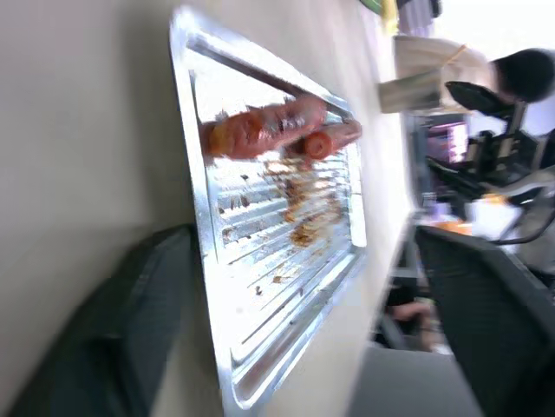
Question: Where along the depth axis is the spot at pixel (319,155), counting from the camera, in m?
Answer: About 0.188 meters

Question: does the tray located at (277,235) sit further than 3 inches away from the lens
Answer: Yes

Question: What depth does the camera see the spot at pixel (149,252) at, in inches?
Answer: About 3.1 inches

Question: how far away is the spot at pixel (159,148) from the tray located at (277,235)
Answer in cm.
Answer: About 8.0 centimeters

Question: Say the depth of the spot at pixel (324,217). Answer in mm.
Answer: About 219 millimeters

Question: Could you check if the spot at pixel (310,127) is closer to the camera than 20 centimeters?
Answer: Yes

